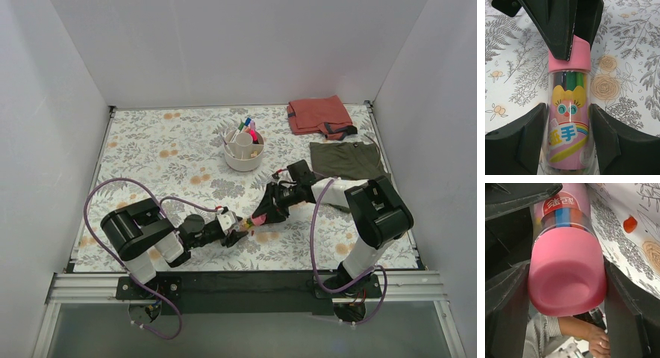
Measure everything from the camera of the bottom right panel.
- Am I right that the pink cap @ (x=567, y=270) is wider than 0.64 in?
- yep
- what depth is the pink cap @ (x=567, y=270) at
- 4.9 in
